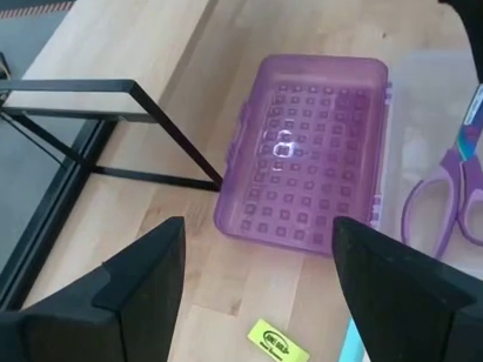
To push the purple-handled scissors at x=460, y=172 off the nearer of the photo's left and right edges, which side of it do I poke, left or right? Left.
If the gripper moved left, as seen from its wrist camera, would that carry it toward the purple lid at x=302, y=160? No.
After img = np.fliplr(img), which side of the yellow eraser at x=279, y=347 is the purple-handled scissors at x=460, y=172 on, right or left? Left.
